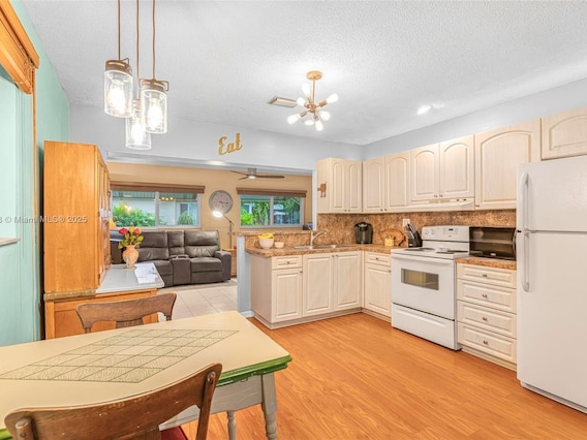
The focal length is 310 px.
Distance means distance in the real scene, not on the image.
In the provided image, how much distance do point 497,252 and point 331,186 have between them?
208cm

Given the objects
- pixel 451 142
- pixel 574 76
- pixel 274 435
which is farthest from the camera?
pixel 451 142

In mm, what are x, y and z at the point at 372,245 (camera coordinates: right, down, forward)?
(1133, 365, 4482)

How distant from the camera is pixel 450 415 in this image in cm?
202

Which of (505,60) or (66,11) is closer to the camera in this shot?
(66,11)

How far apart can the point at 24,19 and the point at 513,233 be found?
4.00 m

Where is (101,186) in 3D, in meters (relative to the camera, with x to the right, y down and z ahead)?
(-1.52, -0.26, 2.40)

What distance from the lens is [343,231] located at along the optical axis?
15.6ft

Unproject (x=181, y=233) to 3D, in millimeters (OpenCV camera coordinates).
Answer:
(-2416, 301, 6576)

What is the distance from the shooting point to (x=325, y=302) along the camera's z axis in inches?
152

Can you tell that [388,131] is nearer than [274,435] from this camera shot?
No

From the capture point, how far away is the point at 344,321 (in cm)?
383

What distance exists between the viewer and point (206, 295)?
205 inches

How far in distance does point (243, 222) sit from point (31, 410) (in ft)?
24.3

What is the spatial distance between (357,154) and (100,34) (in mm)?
3822

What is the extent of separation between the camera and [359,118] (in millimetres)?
3732

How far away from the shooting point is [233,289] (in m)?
5.66

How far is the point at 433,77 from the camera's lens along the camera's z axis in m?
2.71

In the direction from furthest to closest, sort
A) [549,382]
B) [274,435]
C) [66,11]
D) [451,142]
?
[451,142] > [549,382] > [66,11] > [274,435]

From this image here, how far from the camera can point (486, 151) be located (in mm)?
3063

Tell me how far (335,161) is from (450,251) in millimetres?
1865

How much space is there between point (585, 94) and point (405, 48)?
1.83 meters
